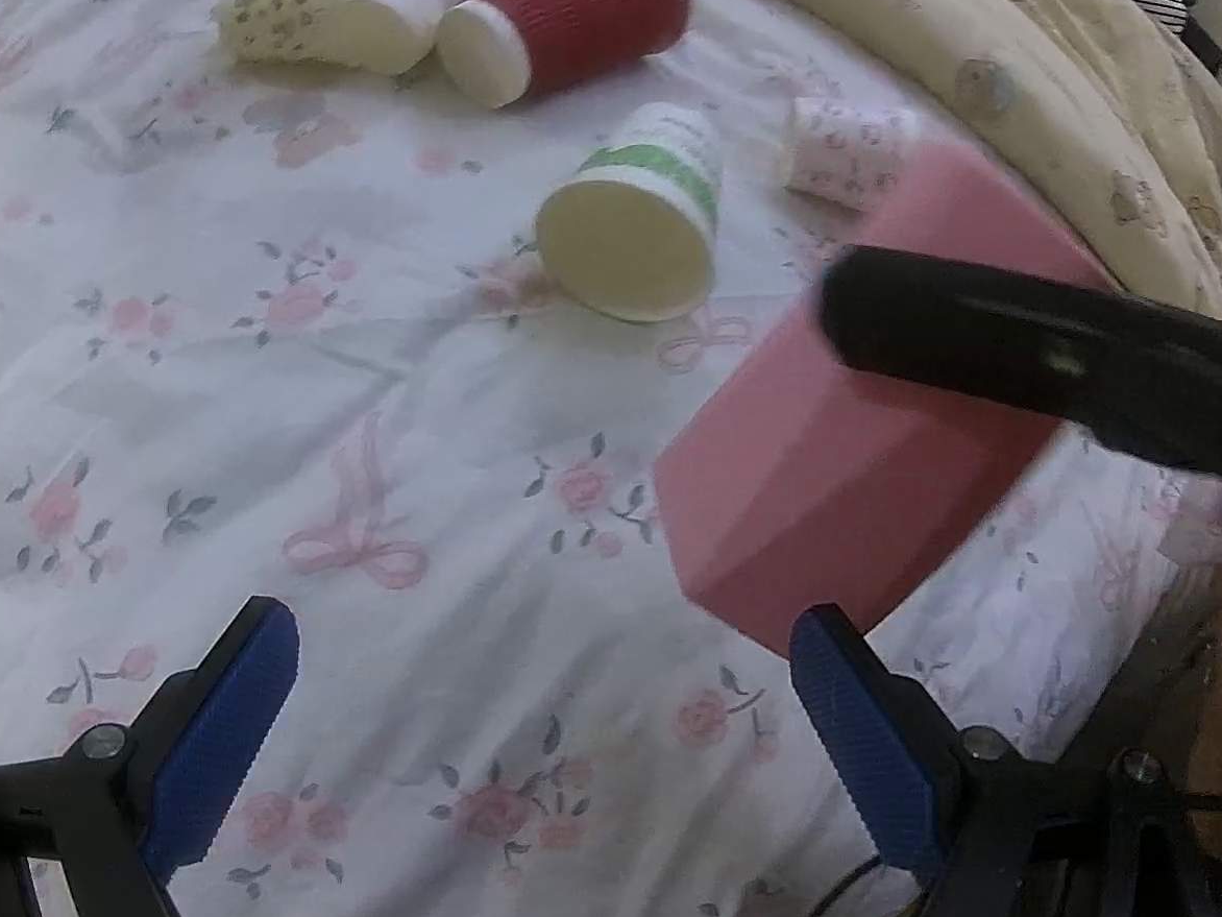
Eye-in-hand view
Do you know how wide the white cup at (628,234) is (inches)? Looks like 2.6 inches.
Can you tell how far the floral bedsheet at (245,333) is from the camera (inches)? Somewhere near 9.0 inches.
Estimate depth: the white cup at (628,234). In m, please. 0.228 meters or so.
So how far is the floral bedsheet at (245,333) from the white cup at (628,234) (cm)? About 15.1 centimeters apart.
